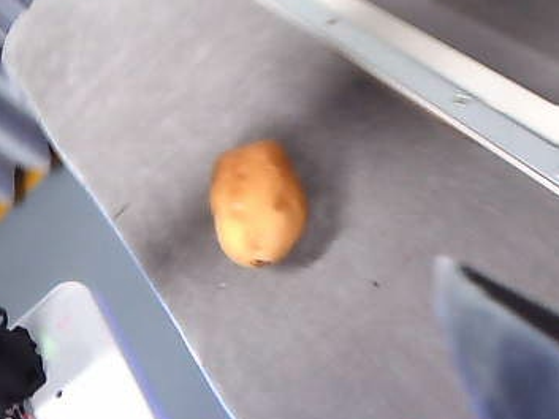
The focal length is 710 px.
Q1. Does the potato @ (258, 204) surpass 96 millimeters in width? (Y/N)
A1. N

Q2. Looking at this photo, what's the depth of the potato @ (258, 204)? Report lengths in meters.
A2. 0.456 meters

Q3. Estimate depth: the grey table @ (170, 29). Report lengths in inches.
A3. 26.6 inches

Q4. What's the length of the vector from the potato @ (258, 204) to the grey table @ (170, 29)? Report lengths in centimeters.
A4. 27.2 centimeters

